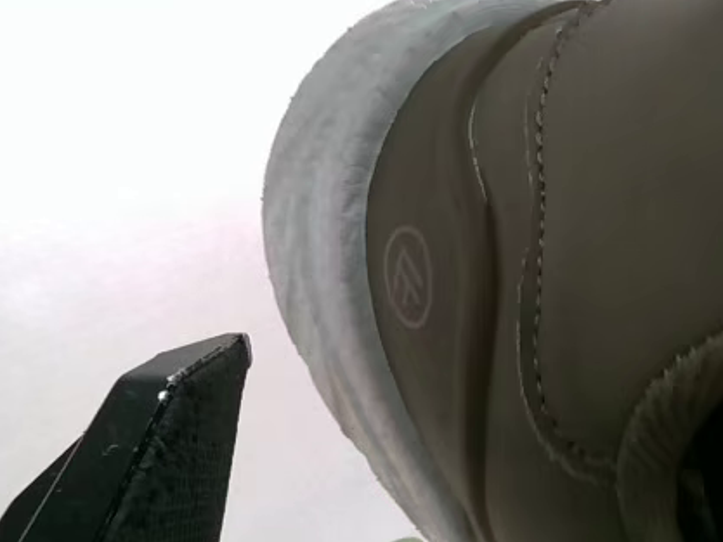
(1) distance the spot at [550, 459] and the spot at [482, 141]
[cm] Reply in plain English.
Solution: The distance is about 4.2 cm.
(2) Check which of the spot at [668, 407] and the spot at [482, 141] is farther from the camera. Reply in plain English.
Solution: That would be the spot at [482, 141].
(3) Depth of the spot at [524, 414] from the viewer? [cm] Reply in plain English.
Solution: The depth is 7.6 cm.
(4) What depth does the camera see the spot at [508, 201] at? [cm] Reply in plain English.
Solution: Estimated at 8.3 cm.
